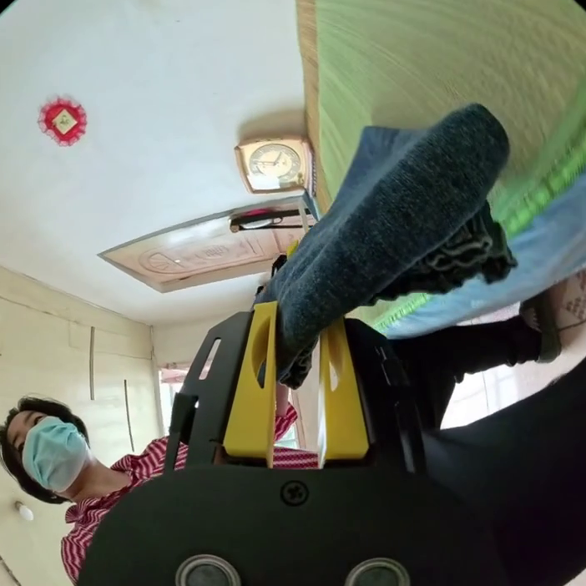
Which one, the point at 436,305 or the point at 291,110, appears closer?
the point at 436,305

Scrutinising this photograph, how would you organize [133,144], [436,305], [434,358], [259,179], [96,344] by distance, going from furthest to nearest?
[96,344] → [259,179] → [133,144] → [434,358] → [436,305]

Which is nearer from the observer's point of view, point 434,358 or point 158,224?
point 434,358

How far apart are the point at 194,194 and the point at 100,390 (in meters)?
3.34

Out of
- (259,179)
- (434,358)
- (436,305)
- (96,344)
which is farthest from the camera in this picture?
(96,344)

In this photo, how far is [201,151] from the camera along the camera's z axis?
1.22 m

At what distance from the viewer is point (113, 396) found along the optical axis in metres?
2.92

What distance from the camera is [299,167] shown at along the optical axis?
138.3cm

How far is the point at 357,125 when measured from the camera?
0.51 m

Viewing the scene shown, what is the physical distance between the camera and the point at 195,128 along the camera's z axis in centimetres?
107.3

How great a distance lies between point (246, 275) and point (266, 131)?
1866 mm

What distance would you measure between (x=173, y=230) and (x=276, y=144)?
1.19 m

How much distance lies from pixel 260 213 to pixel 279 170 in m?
0.47

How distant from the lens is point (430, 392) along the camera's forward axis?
590 millimetres

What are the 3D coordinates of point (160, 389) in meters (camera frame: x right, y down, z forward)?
(-2.601, 1.815, 3.916)

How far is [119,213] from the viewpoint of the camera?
1.50m

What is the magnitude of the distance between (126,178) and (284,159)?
3.413 feet

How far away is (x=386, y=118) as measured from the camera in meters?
0.37

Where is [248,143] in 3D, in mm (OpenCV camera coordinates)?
(-251, -845, 1177)

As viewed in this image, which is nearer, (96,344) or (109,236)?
(109,236)

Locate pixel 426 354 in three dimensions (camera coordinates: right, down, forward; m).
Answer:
(0.415, 0.182, 0.640)

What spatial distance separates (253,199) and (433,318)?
62.23 inches

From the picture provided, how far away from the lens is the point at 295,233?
90.78 inches
